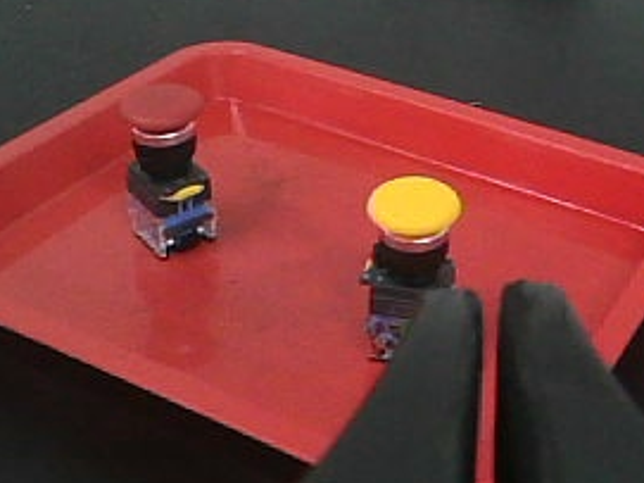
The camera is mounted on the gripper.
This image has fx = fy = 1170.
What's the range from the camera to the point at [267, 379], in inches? 20.3 in
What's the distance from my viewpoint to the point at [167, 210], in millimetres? 570 mm
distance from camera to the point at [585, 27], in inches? 31.9 in
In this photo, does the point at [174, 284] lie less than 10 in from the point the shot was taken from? no
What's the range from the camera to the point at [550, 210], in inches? 24.2 in
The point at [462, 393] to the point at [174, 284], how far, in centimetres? 48.0 cm
